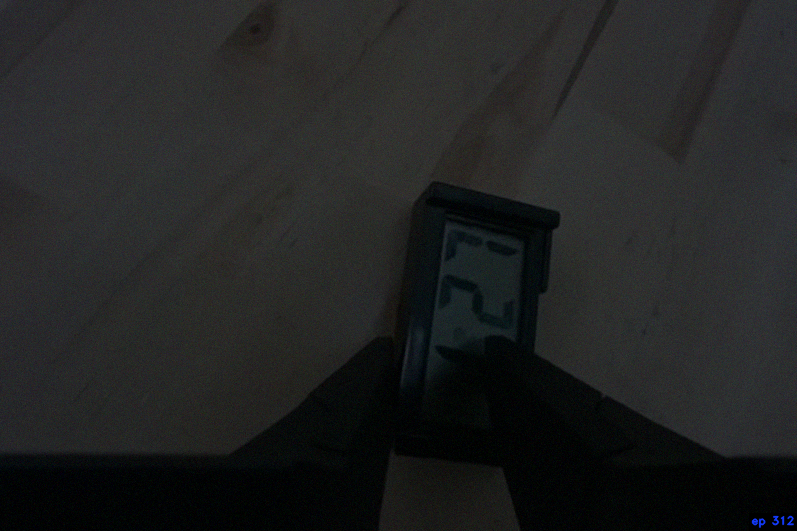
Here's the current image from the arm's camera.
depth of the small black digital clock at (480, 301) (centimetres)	11.3
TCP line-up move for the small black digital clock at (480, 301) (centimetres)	right: 0.9, up: 1.0
